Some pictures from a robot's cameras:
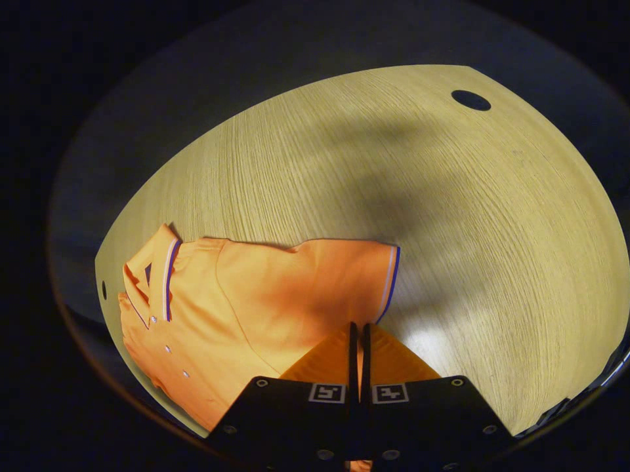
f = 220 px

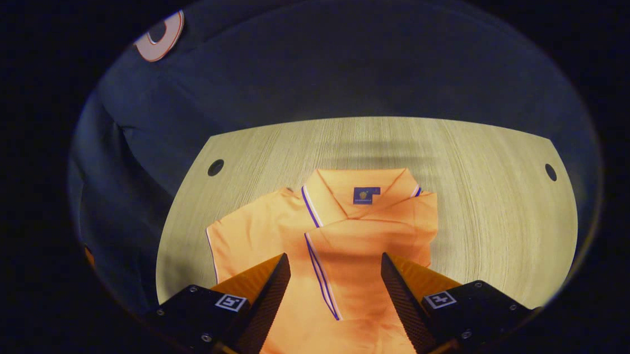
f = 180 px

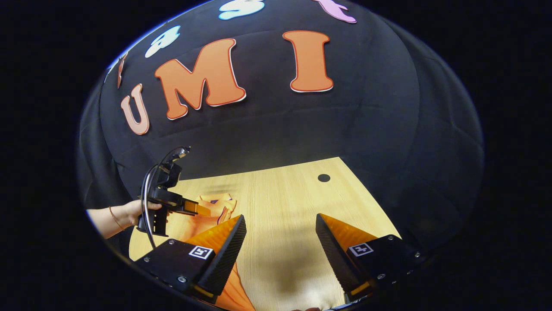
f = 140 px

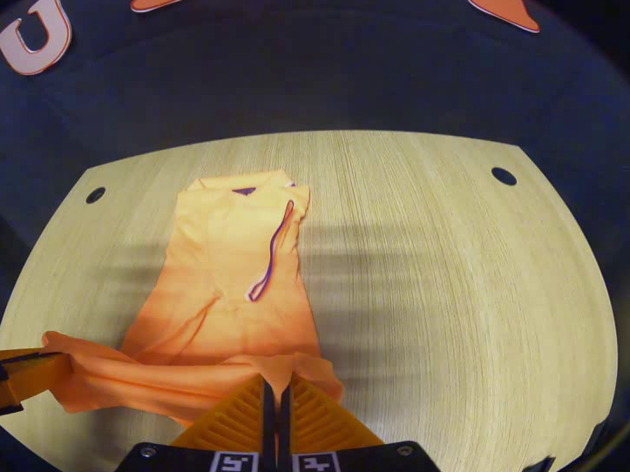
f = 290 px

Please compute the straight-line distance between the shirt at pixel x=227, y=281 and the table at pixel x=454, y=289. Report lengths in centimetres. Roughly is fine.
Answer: around 28 cm
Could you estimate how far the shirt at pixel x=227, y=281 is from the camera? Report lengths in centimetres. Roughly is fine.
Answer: around 32 cm
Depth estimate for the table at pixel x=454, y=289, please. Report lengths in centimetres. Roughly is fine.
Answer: around 31 cm
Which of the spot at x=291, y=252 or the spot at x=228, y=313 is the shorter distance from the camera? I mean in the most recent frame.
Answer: the spot at x=228, y=313
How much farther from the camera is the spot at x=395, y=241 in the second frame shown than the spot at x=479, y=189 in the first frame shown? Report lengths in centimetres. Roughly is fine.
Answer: 7 cm
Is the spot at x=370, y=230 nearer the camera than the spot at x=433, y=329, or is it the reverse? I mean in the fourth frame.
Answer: the spot at x=433, y=329
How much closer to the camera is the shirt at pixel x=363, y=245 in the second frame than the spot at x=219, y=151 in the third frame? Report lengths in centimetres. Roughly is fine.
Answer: 37 cm
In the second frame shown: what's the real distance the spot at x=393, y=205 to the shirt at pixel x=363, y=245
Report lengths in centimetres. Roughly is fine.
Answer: around 8 cm
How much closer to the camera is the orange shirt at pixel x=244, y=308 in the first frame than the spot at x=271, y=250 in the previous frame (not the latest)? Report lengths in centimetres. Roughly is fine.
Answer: 15 cm
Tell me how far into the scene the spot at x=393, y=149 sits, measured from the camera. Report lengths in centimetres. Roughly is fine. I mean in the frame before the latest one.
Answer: around 56 cm
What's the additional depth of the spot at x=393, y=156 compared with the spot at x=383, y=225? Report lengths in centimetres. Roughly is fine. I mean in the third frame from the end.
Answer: around 7 cm
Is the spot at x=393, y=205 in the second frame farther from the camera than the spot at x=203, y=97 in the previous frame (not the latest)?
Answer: nope
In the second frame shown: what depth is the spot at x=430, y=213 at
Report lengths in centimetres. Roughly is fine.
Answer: around 22 cm
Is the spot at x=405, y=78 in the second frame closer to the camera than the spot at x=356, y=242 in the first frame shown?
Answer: nope
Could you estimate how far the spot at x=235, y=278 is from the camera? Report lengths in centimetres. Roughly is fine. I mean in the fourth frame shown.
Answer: around 32 cm
